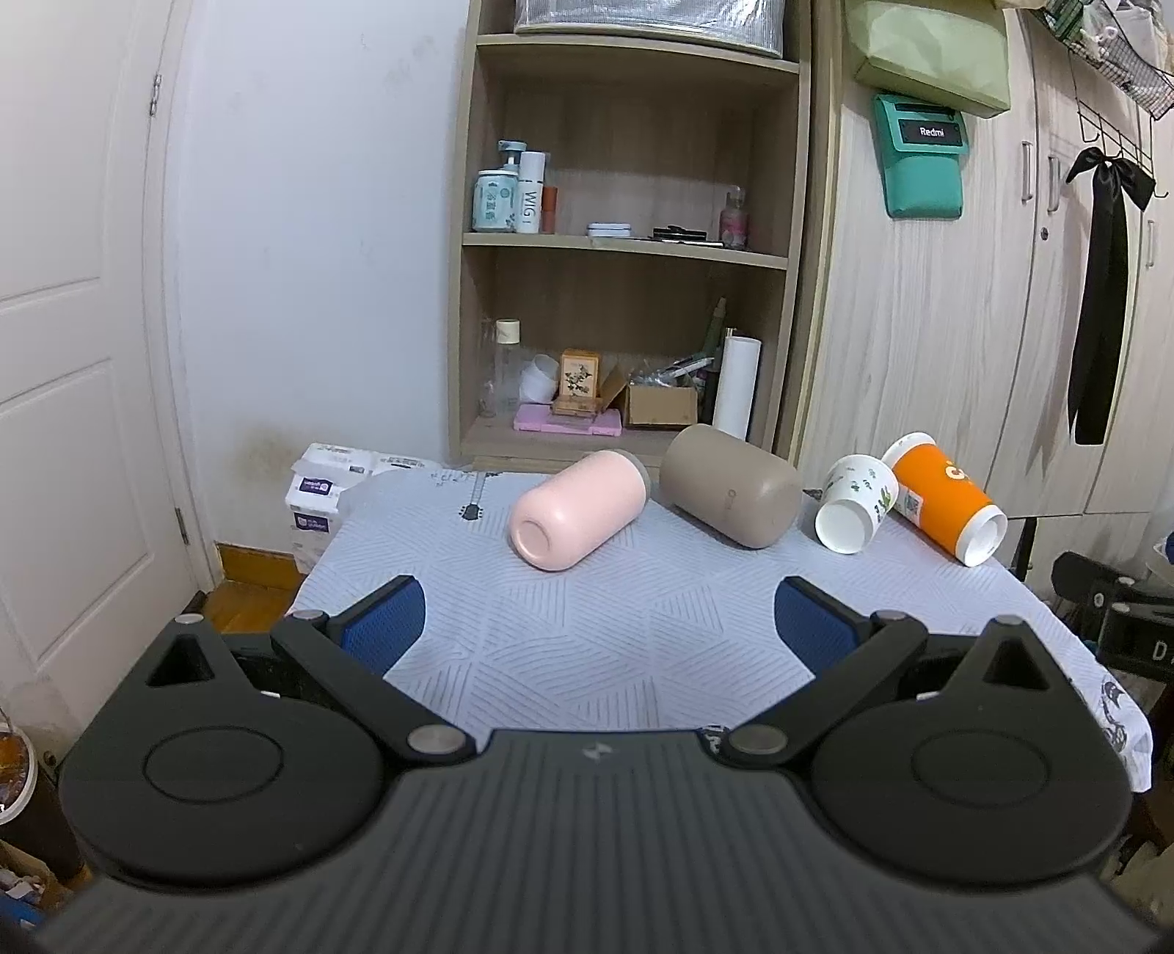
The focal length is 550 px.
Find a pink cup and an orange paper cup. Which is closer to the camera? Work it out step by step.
Pink cup: pixel (577, 508), depth ≈ 37.3 cm
Orange paper cup: pixel (943, 500), depth ≈ 43.0 cm
Depths: 37.3 < 43.0
Closer: pink cup
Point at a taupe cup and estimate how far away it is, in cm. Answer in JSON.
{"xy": [728, 494], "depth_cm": 40.9}
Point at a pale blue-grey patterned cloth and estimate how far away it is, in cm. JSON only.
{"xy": [624, 632], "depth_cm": 32.6}
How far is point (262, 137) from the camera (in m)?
0.918
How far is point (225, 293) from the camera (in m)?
1.044
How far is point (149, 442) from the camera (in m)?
1.002
